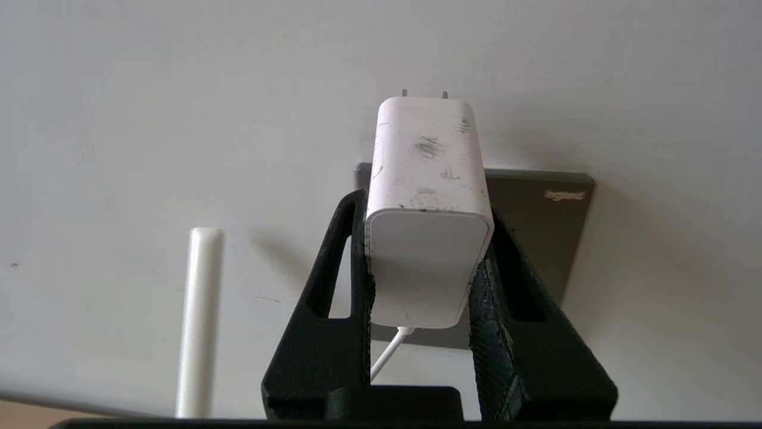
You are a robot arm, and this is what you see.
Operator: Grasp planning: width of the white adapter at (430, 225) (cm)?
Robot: Roughly 2.8 centimeters
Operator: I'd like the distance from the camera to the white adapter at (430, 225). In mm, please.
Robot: Roughly 90 millimeters
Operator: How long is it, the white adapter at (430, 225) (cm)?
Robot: Roughly 7.0 centimeters
